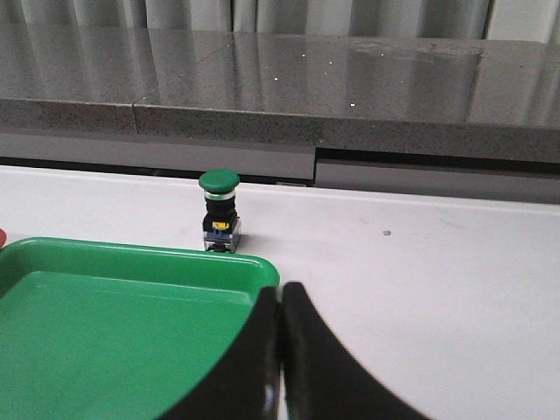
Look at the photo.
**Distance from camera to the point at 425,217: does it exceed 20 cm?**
Yes.

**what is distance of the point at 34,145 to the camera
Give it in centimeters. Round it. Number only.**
58

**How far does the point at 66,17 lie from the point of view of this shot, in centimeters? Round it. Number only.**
108

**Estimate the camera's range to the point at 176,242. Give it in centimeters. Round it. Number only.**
44

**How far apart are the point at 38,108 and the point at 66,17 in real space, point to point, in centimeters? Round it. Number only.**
68

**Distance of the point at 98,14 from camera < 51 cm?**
No.

